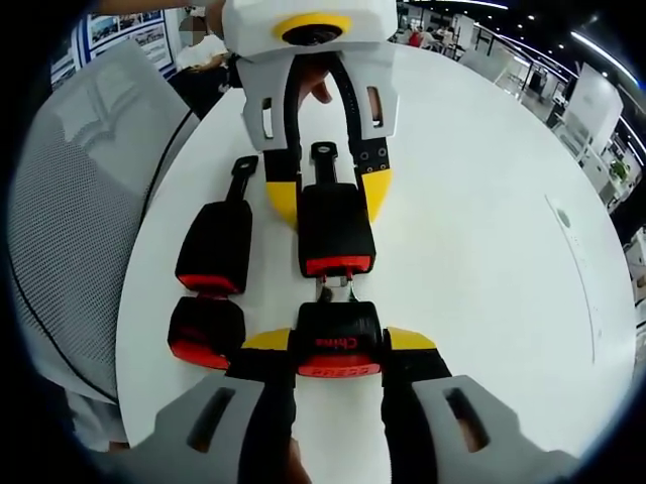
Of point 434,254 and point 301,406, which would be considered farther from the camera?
point 434,254

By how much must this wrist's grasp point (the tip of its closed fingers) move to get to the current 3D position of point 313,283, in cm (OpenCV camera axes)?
(-1.5, -3.1, 3.0)

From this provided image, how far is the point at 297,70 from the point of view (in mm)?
98

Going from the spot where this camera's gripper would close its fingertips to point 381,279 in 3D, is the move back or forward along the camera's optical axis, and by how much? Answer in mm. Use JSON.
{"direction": "forward", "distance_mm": 32}

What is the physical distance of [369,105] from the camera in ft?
0.367

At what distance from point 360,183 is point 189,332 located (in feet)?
0.501

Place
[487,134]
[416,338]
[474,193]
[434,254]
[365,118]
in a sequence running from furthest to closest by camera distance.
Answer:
1. [487,134]
2. [474,193]
3. [434,254]
4. [365,118]
5. [416,338]

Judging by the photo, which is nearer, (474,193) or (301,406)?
(301,406)

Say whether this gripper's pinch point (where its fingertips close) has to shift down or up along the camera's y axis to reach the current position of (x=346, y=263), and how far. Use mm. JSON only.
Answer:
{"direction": "up", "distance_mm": 48}

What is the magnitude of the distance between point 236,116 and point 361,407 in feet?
1.347

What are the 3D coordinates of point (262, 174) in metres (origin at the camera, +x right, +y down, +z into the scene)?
(-0.070, -0.071, 0.212)

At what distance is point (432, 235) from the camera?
18.0 centimetres

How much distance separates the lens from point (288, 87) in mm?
103

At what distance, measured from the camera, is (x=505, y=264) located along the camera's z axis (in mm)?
165

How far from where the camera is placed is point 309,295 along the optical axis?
150 millimetres

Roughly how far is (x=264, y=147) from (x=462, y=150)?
11.20 inches

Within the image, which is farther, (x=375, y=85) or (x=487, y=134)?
(x=487, y=134)

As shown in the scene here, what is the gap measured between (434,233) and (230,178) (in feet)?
0.712

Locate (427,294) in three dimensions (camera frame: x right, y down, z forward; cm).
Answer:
(7.7, 4.1, 15.1)

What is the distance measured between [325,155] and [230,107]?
0.269 m

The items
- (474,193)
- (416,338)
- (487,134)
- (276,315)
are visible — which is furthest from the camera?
(487,134)

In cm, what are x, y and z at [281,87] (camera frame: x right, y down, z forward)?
(-2.8, -9.1, 10.0)

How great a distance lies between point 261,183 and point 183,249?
10.7 centimetres

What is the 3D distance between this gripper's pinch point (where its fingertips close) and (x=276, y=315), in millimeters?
46

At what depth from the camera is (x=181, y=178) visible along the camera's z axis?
8.52 inches

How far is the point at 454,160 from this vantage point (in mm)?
240

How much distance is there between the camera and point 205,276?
0.405 feet
